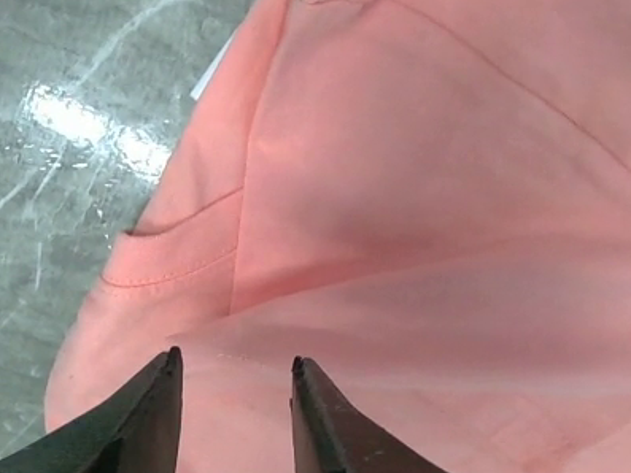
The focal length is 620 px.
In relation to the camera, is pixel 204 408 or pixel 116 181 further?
pixel 204 408

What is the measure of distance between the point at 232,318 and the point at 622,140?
0.479ft

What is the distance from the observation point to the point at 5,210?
224 mm

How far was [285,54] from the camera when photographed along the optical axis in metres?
0.199

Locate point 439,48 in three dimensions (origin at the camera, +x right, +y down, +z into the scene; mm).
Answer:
(38, -58, 203)

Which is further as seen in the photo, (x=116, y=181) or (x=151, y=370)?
(x=116, y=181)

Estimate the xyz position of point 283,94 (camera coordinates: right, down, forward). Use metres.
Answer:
(-0.011, -0.045, 0.204)

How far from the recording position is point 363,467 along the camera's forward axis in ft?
0.263

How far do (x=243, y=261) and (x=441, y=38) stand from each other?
97 mm

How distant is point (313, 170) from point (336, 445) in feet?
0.439

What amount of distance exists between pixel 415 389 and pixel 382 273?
52mm

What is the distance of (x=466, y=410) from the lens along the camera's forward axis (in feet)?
0.825

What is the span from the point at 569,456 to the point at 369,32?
0.191m

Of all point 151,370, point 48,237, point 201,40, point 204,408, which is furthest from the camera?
point 204,408

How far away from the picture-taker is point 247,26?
19.6cm

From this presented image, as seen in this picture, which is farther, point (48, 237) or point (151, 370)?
point (48, 237)

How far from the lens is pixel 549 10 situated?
201 millimetres

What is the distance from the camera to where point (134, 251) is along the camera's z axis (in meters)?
0.209

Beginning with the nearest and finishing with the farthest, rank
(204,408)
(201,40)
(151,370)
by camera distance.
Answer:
(151,370) < (201,40) < (204,408)

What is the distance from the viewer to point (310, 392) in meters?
0.115

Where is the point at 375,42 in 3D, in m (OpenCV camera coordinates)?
(0.018, -0.060, 0.201)

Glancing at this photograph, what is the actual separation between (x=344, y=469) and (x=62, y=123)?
0.577 ft

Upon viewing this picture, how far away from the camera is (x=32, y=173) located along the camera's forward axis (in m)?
0.219
